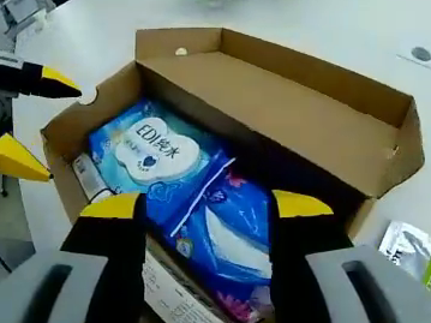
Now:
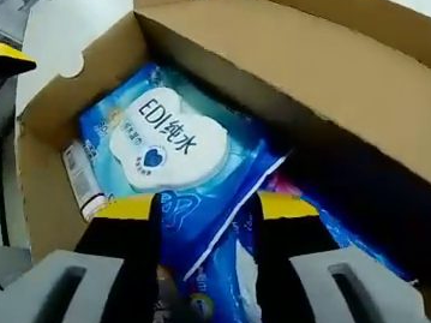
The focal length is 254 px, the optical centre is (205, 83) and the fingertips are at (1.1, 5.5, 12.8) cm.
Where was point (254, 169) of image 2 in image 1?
[215, 165]
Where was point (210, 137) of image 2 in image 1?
[188, 148]
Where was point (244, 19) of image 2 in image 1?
[213, 73]
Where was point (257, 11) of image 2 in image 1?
[224, 65]
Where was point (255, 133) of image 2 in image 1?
[216, 145]
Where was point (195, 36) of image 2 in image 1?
[180, 83]
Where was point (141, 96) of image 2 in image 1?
[137, 122]
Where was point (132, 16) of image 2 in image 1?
[134, 64]
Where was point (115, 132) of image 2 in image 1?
[119, 146]
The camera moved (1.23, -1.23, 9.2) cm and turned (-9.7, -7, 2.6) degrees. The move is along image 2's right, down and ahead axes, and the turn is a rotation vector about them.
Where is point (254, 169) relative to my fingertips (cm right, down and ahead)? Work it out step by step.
Match in image 1: (215, 165)
Lens distortion: small
Without the rotation = (215, 165) rotated by (9.7, 7, -2.6) degrees = (248, 119)
Shift in y = 119 - 169 = -50 px
Pixels from centre = 119 - 83 = 36 px
Depth = (focal length × move down - pixels from centre × move ahead) / shift = (254 × (-1.23) - 36 × 9.2) / (-50) = (-312.42 - 331.2) / (-50) = -643.62 / (-50) = 12.9 cm
Right of the camera ≈ 2.6 cm
Down from the camera ≈ 4.6 cm
From the fingertips = (right, down, depth) - fingertips = (2.6, 4.6, 12.9) - (1.1, 5.5, 12.8) = (1.5, -0.9, 0.1) cm
If I closed now, would that point be between the fingertips? yes
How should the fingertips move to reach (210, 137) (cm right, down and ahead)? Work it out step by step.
Match in image 1: (188, 148)
Lens distortion: small
Without the rotation = (188, 148) rotated by (9.7, 7, -2.6) degrees = (221, 104)
Shift in y = 104 - 137 = -33 px
Pixels from centre = 104 - 83 = 21 px
Depth = (focal length × move down - pixels from centre × move ahead) / shift = (254 × (-1.23) - 21 × 9.2) / (-33) = (-312.42 - 193.2) / (-33) = -505.62 / (-33) = 15.3 cm
Right of the camera = (x - centre x) × depth / focal length = (210 - 205) × 15.3 / 254 = 0.3 cm
Down from the camera = (y - centre y) × depth / focal length = (137 - 83) × 15.3 / 254 = 3.3 cm
From the fingertips = (right, down, depth) - fingertips = (0.3, 3.3, 15.3) - (1.1, 5.5, 12.8) = (-0.8, -2.2, 2.5) cm
If I closed now, would that point be between the fingertips? no
